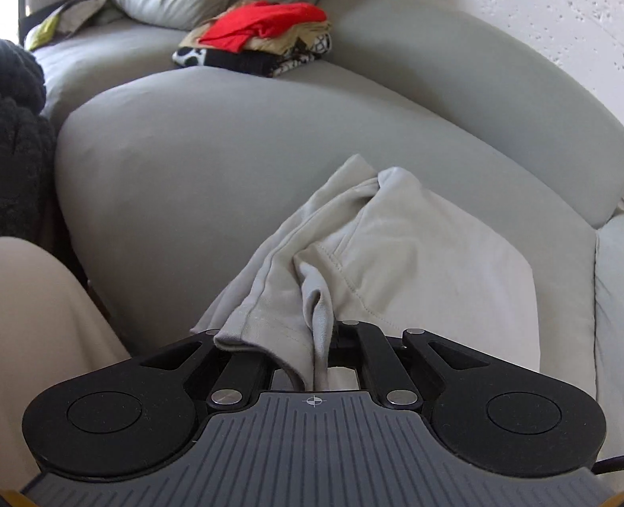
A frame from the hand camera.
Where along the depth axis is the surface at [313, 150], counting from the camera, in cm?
34.7cm
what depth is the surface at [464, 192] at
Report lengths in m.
0.362m
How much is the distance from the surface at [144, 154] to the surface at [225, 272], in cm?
18.7cm
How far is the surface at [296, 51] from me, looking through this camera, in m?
0.466m
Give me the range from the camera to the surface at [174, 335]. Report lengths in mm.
191mm
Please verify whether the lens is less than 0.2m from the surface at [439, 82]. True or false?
false
